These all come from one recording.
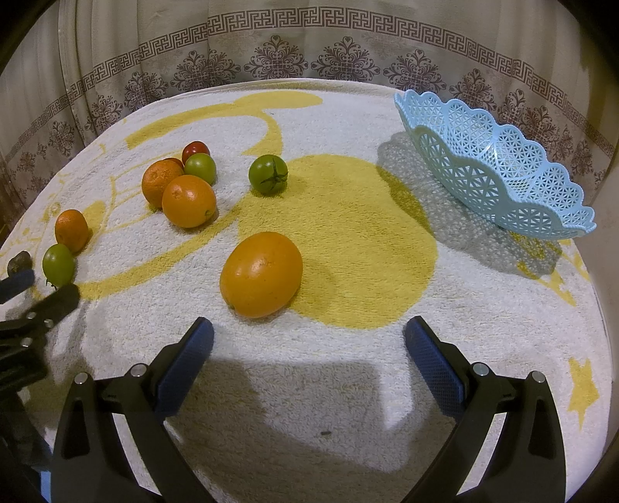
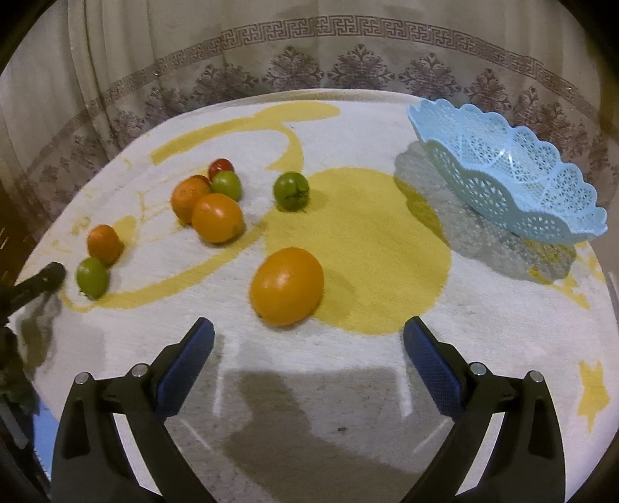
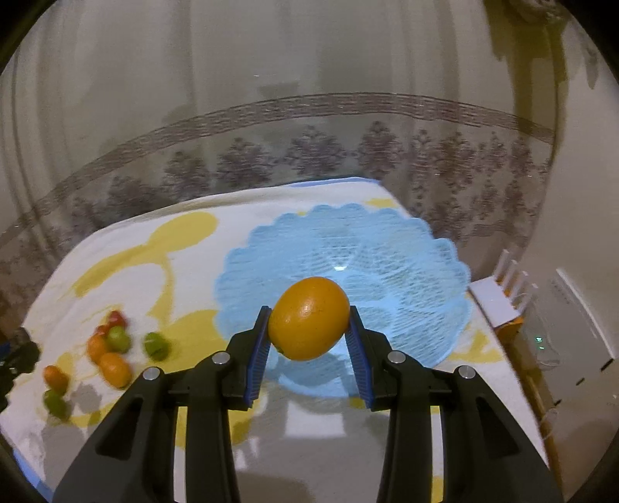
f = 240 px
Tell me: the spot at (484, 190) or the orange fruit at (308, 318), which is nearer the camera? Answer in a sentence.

The orange fruit at (308, 318) is the nearer one.

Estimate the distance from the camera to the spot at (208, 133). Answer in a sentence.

The depth is 43.3 centimeters.

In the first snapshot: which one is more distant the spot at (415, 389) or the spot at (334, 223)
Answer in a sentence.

The spot at (334, 223) is the more distant one.

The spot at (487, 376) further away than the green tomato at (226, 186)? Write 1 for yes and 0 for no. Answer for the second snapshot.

0

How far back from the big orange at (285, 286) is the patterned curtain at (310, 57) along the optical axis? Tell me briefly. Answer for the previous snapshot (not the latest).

By about 28.1 centimeters.

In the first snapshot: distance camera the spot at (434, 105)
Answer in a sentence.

Its depth is about 20.0 centimeters.

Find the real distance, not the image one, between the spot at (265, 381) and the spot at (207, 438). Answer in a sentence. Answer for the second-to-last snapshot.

My estimate is 4.7 centimeters.

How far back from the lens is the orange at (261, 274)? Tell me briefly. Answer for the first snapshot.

9.8 centimeters from the camera.

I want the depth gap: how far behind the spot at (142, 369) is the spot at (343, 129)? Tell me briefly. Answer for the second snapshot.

Something like 21.5 centimeters.

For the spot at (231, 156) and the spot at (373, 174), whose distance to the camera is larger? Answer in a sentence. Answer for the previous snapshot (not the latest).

I think the spot at (231, 156).

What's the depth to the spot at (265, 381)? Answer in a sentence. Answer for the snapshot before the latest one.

It's about 10.8 centimeters away.

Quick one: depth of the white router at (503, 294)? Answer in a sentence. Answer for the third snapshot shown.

It's about 68.8 centimeters away.

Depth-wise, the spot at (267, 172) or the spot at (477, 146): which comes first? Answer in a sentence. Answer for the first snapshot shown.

The closer one is the spot at (267, 172).

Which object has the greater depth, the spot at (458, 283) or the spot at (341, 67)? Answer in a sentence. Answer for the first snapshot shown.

That's the spot at (341, 67).

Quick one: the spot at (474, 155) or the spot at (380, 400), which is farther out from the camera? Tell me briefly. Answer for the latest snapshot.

The spot at (474, 155), I'd say.

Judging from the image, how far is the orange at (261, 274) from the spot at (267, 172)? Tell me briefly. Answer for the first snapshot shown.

~9.0 centimeters

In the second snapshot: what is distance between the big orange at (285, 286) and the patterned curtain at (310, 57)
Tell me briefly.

52.7 centimeters or so.

